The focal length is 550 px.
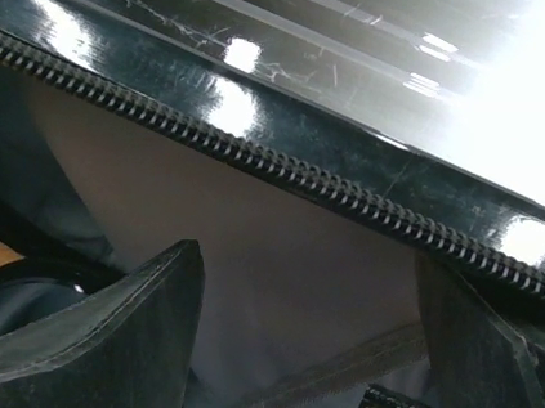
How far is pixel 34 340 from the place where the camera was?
0.286 feet

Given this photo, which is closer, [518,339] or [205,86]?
[518,339]

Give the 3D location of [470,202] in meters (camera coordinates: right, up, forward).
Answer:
(0.039, 0.000, 0.104)

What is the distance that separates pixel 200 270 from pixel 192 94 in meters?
0.053

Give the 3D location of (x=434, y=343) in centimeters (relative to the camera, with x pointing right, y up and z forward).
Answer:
(3.8, -3.3, 12.8)

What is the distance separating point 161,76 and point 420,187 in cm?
5.6

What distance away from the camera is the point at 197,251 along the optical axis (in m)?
0.144

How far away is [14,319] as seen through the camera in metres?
0.407

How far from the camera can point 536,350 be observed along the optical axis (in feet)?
0.242

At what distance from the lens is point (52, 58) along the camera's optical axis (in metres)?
0.114

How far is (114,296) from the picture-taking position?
0.349ft

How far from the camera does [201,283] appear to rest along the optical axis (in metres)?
0.151

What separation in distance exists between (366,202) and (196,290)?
55 millimetres

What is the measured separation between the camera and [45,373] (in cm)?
6.7

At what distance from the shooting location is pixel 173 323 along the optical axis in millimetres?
119

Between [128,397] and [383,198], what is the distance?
0.056 meters

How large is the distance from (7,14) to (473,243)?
105mm

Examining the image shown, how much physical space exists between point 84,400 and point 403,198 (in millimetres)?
64

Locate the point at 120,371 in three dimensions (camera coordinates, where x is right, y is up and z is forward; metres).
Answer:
(-0.024, -0.026, 0.089)
